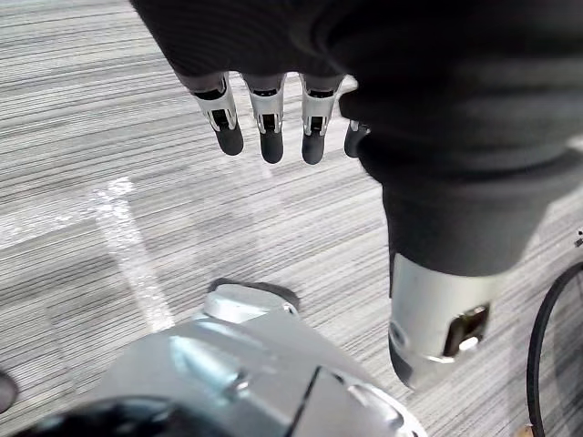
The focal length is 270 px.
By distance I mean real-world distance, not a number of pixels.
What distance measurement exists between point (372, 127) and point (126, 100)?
2.070ft

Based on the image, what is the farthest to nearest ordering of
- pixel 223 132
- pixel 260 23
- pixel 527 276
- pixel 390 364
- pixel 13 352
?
pixel 527 276, pixel 390 364, pixel 13 352, pixel 223 132, pixel 260 23

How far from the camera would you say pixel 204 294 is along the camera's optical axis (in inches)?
20.95

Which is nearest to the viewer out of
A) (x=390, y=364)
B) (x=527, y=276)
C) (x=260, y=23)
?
(x=260, y=23)

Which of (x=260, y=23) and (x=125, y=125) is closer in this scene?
(x=260, y=23)

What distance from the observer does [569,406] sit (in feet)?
2.575

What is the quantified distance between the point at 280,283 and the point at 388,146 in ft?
1.739

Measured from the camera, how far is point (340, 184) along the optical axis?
2.121 ft

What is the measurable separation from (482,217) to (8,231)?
666 mm

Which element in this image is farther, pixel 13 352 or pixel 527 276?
pixel 527 276

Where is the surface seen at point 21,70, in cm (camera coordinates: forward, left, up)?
(49.7, 51.0, 28.8)

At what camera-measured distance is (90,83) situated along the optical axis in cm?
52.7

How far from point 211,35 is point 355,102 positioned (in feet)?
0.143

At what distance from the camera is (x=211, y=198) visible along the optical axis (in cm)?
55.7

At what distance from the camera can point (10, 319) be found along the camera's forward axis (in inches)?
17.69

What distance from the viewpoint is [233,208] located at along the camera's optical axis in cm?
56.8

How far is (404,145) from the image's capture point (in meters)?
0.063

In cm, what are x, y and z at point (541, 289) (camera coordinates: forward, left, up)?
(81.2, -71.4, -18.6)

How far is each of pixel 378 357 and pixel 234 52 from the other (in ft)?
2.200

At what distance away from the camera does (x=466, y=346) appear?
9.0 centimetres

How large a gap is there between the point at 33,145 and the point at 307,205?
0.517m

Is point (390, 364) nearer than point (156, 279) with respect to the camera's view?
No

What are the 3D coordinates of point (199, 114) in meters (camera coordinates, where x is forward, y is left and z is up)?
(0.573, 0.208, 0.234)
